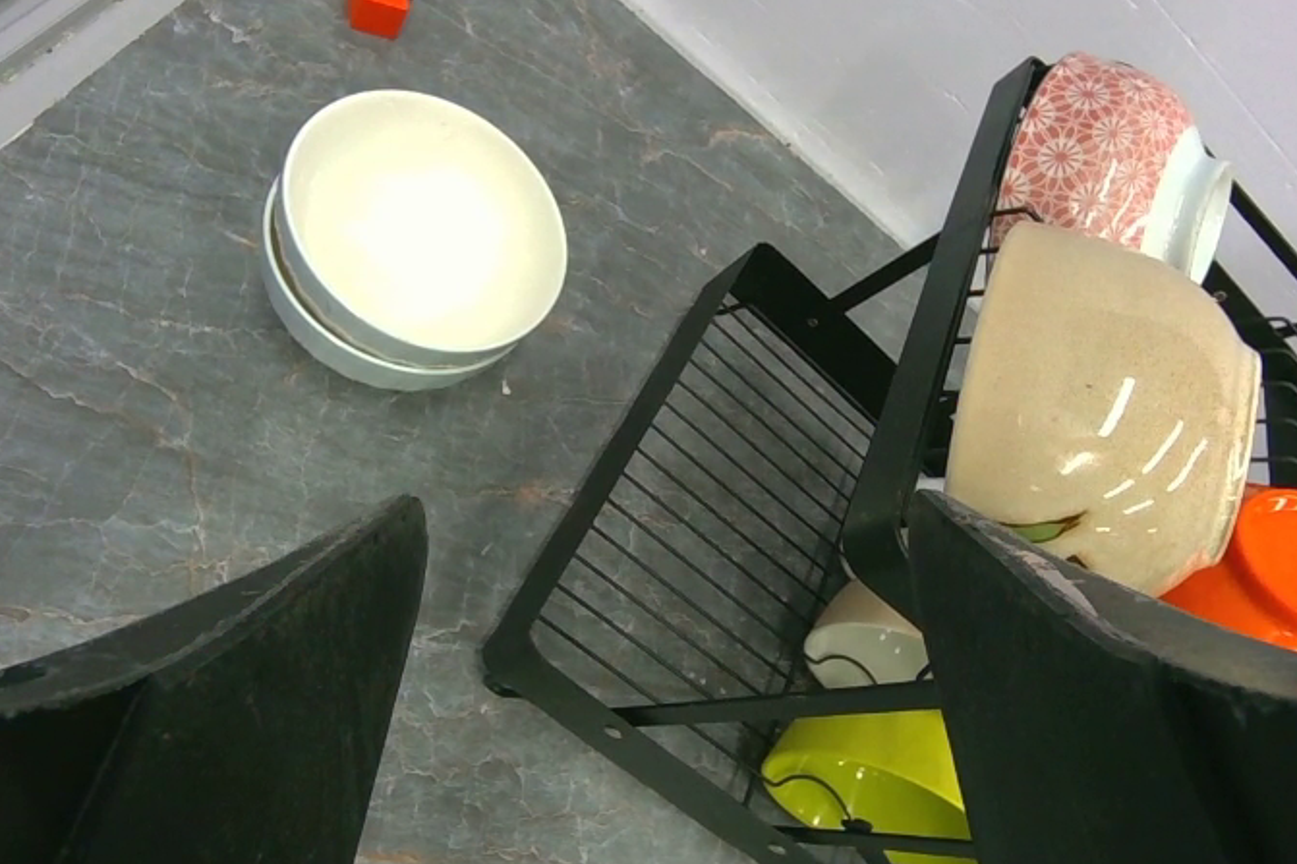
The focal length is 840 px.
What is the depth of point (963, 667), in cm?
12.1
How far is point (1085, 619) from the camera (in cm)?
8.8
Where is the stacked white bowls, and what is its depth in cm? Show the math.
Position in the image: (418, 232)
Endpoints: (295, 133), (511, 349)
Size in the image = sqrt((511 - 295)^2 + (349 - 133)^2) = 305 px
Actual size: about 11.5 cm
Depth = focal length * actual size / size in the image = 840 * 11.5 / 305 = 31.7 cm
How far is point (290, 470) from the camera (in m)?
0.360
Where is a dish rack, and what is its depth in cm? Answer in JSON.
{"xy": [934, 329], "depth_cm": 24.2}
